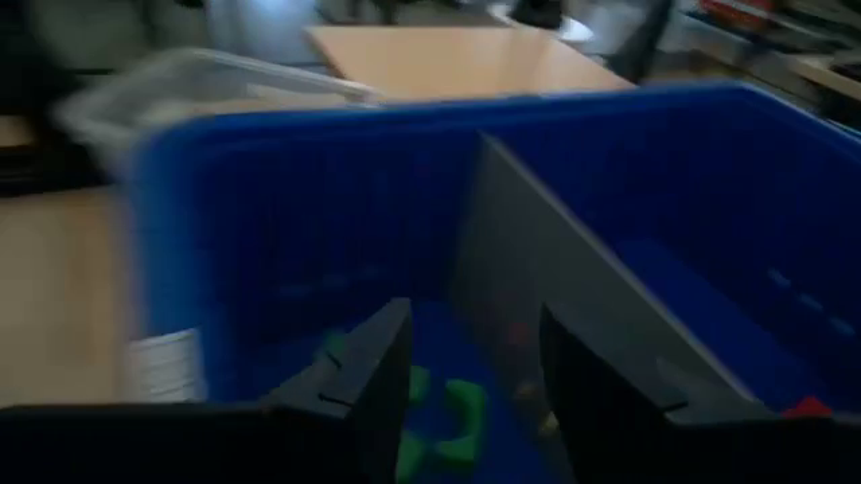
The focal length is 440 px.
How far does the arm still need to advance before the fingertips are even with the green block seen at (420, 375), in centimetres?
20.0
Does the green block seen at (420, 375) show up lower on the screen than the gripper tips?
yes
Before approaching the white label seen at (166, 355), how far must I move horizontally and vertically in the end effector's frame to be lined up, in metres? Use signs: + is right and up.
(-0.101, -0.031)
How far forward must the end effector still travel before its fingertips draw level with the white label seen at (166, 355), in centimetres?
2.8
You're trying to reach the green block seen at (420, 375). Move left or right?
left
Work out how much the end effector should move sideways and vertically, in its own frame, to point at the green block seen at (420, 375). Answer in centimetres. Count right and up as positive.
(-2.2, -17.1)
